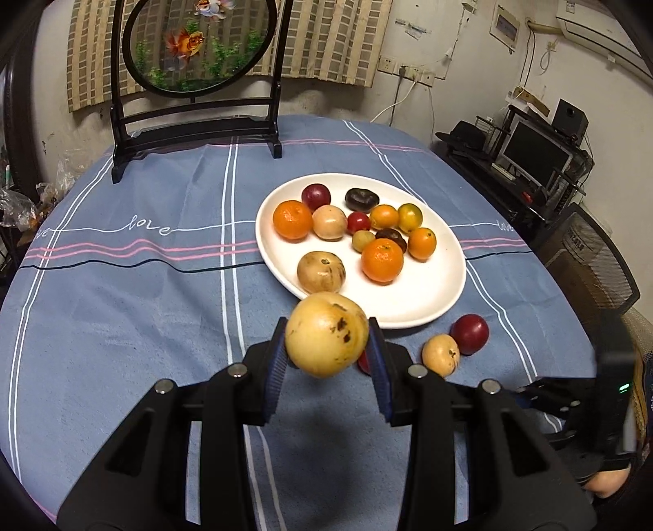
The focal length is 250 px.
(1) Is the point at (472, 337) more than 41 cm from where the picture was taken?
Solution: no
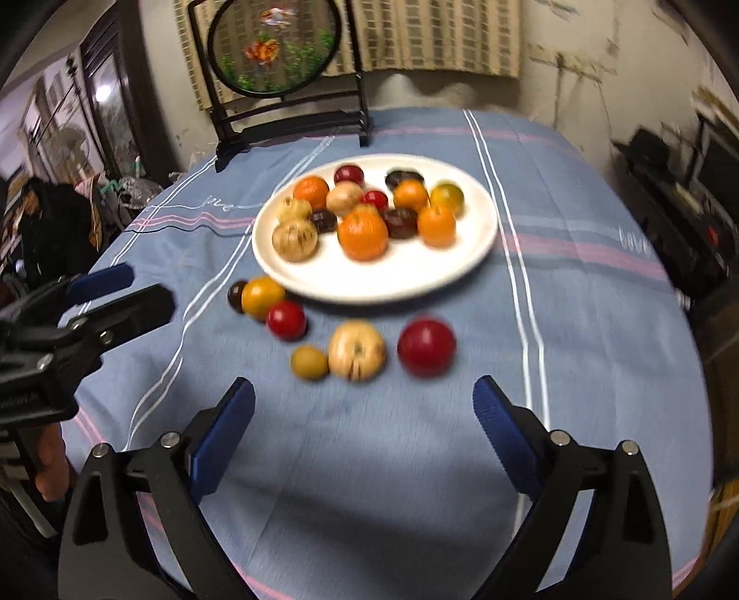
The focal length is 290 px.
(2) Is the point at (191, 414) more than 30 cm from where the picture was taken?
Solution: no
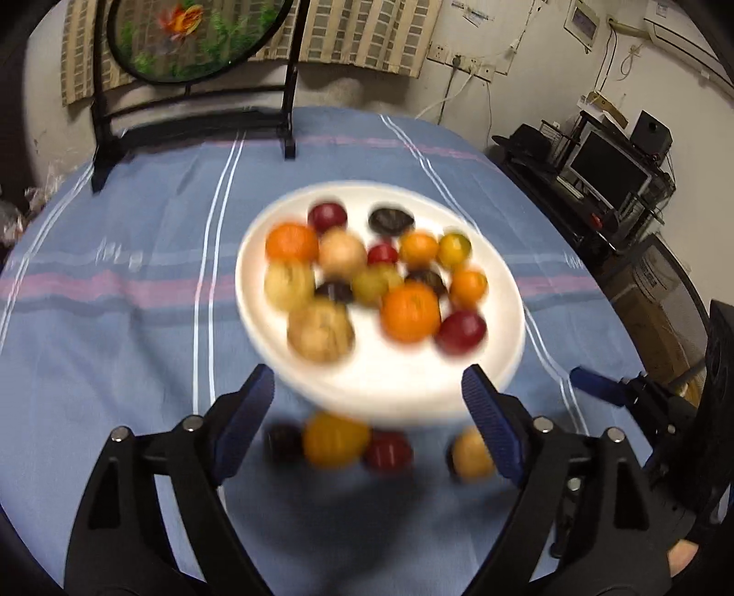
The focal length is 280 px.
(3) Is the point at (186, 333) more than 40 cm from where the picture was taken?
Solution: no
